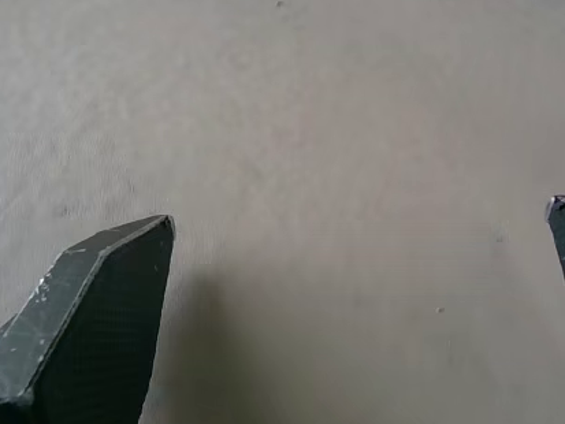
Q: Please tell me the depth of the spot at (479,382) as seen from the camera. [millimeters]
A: Somewhere near 99 mm.
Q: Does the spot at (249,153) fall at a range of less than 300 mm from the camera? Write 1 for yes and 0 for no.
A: 1
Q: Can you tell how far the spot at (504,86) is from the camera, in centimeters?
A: Somewhere near 14.3 cm.
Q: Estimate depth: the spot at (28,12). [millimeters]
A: Maybe 144 mm.
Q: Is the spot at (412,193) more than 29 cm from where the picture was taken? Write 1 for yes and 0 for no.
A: 0
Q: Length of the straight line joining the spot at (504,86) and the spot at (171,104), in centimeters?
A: That's roughly 8.8 cm.
